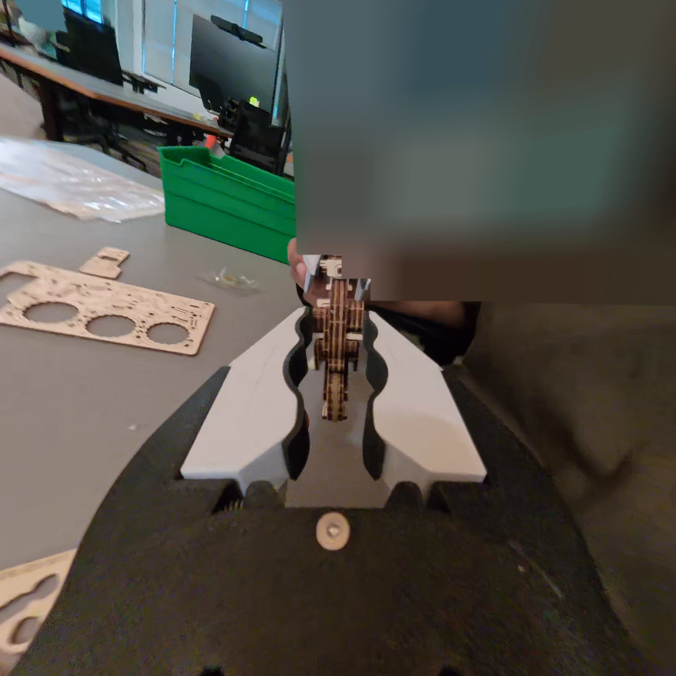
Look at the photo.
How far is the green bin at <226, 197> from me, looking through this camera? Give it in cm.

The green bin at <226, 197> sits about 42.2 centimetres away.

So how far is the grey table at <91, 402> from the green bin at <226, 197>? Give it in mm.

roughly 347 millimetres

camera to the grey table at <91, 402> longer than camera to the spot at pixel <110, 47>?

No

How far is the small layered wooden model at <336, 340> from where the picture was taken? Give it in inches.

5.6 inches from the camera.

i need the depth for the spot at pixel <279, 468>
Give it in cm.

Roughly 6.9 centimetres from the viewpoint.

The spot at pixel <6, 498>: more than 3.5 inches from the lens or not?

Yes

